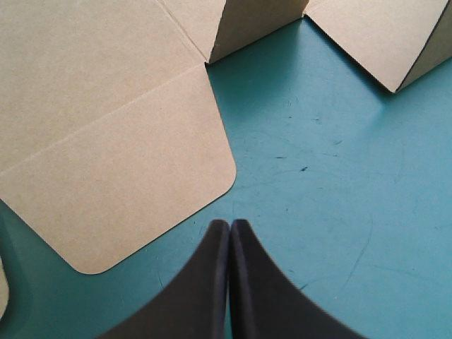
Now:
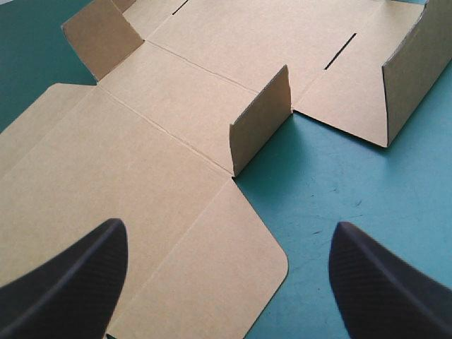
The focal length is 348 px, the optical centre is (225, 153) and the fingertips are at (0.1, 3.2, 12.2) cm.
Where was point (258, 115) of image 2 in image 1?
out of view
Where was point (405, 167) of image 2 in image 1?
[402, 121]
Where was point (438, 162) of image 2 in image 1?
[439, 129]
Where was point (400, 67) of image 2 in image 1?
out of view
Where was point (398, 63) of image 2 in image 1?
out of view
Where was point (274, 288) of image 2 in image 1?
[209, 199]
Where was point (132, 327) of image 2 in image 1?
[20, 186]
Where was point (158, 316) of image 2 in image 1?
[57, 185]
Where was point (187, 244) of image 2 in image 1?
[123, 117]
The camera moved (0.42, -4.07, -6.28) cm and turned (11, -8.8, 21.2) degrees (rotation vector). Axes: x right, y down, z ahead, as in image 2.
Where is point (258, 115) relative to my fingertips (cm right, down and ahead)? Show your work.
Match in image 1: out of view, so can't triangulate
Depth by eye ~ 31.6 cm
Right of the camera = (x - centre x) * depth / focal length = (258 - 225) * 31.6 / 348 = 3.0 cm
Down from the camera = (y - centre y) * depth / focal length = (115 - 153) * 31.6 / 348 = -3.5 cm
Offset = (right, down, depth) - fingertips = (3.0, -3.5, 31.6) - (0.1, 3.2, 12.2) = (2.9, -6.7, 19.4) cm
Between the fingers? no
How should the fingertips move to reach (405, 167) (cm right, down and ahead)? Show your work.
Match in image 1: (402, 121)
Lens distortion: small
With the camera's turn undone = (402, 121) rotated by (-11, 8.8, -21.2) degrees = (457, 110)
Disparity in y = 110 - 167 = -57 px
Pixels from centre = 110 - 153 = -43 px
Depth = (focal length * move down - pixels from centre * move ahead) / disparity = (348 * (-4.07) - (-43) * (-6.28)) / (-57) = (-1416.36 - 270.04) / (-57) = -1686.4 / (-57) = 29.6 cm
Right of the camera ~ 15.1 cm
Down from the camera ~ 1.2 cm
Offset = (right, down, depth) - fingertips = (15.1, 1.2, 29.6) - (0.1, 3.2, 12.2) = (15.0, -2.0, 17.4) cm
Between the fingers? no
